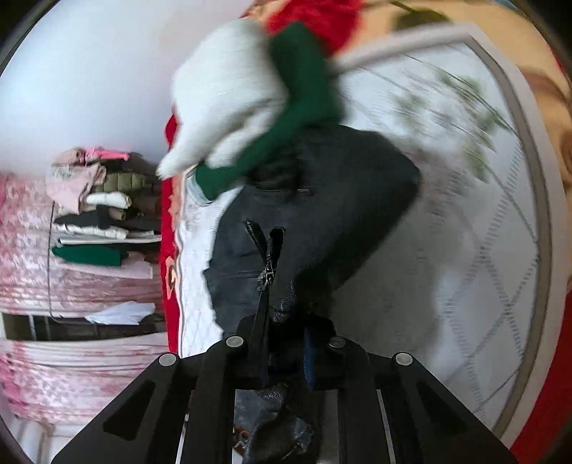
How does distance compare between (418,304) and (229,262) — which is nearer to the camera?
(418,304)

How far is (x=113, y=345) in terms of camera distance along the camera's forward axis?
4.402ft

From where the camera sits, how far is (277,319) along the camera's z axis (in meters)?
0.087

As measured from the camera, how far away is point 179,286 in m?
0.389

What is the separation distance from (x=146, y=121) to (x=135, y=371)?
6.462 ft

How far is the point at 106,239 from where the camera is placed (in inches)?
47.30

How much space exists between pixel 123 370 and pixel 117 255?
104.0 cm

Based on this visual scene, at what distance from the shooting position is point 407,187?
0.085 metres

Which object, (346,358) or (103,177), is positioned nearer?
(346,358)

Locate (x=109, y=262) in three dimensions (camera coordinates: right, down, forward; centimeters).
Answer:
(-129.9, 15.9, 127.3)

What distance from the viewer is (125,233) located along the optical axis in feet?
4.133

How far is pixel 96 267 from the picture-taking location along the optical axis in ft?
3.996

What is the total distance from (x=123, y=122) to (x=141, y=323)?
151.0cm

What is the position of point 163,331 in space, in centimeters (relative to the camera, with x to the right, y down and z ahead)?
(-99.6, 75.7, 153.9)

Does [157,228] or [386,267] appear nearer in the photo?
[386,267]

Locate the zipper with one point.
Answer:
[266, 264]

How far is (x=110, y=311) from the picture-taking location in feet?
4.210

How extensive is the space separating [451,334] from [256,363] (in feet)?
0.376
